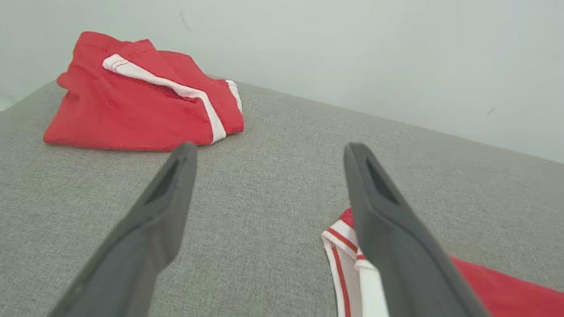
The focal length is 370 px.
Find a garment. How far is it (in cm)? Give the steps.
Location: (142, 105)
Endpoints: (62, 86), (241, 108)
Size in pixels = sqrt((241 - 62)**2 + (108 - 86)**2) = 180 px
True size ~ 17.0 cm
Distance from the camera = focal length * true size / size in pixels = 370 * 17.0 / 180 = 34.9 cm
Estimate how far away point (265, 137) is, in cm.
37.4
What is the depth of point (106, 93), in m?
0.344
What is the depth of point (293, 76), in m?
0.669
